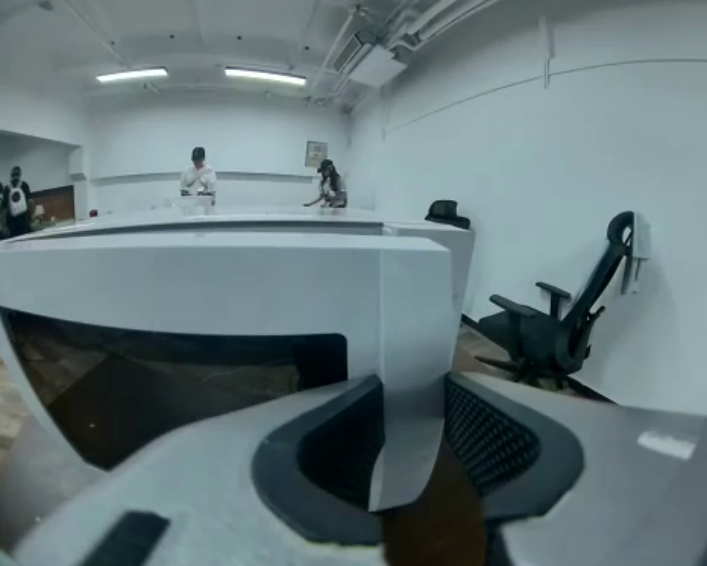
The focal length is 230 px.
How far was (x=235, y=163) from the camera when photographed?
402.6 cm

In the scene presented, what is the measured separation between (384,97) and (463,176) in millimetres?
2391

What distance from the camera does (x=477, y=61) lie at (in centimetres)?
138.8

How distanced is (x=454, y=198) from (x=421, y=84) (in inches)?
66.63

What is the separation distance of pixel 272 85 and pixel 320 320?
5209mm

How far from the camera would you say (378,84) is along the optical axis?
2702 mm

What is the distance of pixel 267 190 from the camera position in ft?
14.65

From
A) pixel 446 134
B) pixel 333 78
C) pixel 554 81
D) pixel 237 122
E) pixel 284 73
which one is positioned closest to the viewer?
pixel 554 81

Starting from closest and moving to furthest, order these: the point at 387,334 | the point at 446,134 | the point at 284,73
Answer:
the point at 387,334
the point at 446,134
the point at 284,73

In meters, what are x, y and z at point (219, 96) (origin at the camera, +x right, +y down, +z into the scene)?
(-2.708, -3.370, 3.387)

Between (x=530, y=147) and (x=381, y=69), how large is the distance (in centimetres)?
237.2

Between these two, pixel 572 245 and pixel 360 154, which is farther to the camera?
pixel 360 154

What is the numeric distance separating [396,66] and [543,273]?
2982 mm

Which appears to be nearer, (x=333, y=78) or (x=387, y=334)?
(x=387, y=334)

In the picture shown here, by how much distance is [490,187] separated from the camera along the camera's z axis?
1.55 meters

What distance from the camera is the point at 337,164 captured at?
4692 millimetres

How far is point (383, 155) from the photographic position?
3199 mm

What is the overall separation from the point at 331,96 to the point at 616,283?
5186 mm

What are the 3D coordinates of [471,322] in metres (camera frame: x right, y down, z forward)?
(1.053, 0.377, 1.890)

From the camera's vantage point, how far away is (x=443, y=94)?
6.143 ft

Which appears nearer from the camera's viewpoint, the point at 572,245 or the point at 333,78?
the point at 572,245

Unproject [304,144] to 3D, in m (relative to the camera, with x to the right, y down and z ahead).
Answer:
(-1.108, -2.792, 4.307)

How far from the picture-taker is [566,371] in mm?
776
